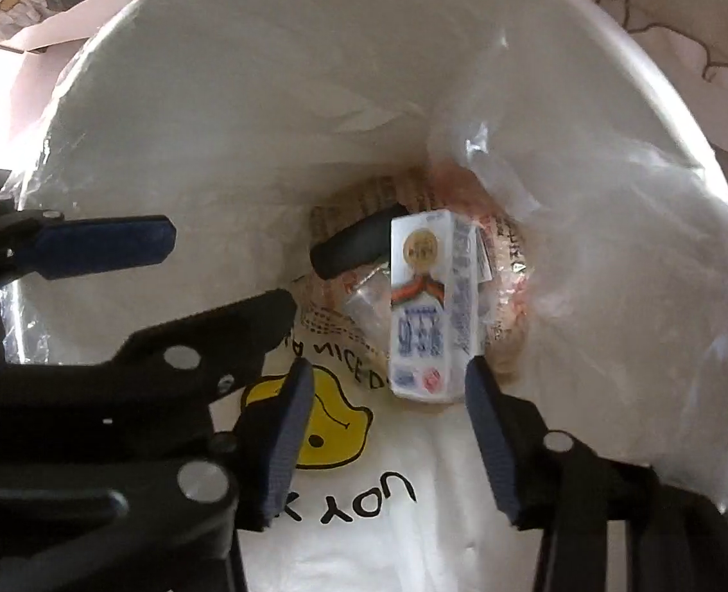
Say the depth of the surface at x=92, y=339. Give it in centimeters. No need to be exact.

14 cm.

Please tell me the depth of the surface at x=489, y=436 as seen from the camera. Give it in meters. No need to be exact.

0.09 m.

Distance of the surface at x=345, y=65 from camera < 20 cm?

Yep.

